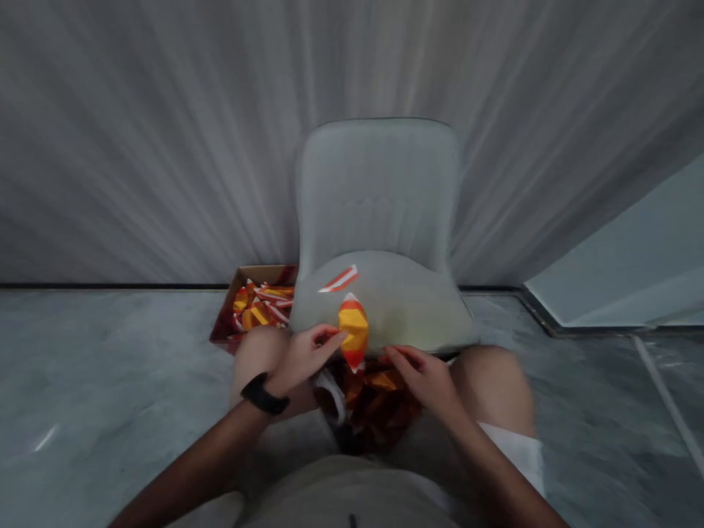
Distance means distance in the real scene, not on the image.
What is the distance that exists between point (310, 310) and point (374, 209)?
401 millimetres

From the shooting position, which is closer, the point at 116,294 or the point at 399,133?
the point at 399,133

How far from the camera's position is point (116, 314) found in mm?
1127

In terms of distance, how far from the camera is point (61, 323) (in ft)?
3.609

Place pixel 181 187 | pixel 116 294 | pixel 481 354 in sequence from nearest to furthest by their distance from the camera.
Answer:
pixel 481 354 < pixel 181 187 < pixel 116 294

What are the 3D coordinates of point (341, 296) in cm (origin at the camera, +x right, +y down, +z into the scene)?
(-3.2, 11.6, 62.0)

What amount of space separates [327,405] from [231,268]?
84.5 centimetres

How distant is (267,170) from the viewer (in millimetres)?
621

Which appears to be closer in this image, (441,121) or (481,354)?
(481,354)

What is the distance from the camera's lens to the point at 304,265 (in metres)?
0.661

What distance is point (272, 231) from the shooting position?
82.1 cm

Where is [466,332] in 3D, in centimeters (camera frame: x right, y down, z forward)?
(27.1, 21.9, 58.0)

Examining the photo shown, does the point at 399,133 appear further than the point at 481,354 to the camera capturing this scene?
Yes

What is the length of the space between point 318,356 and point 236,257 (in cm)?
80.2

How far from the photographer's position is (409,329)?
0.558 meters

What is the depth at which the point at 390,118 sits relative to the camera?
522mm

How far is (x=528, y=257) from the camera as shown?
3.320 feet

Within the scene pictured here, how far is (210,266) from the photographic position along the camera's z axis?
102.2 cm

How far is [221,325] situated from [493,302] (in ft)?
3.870

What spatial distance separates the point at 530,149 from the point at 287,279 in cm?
95.6

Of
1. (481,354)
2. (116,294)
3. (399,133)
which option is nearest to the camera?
(481,354)

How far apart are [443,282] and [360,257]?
26.2 cm

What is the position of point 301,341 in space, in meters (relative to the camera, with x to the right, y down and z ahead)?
(-0.078, 0.159, 0.347)
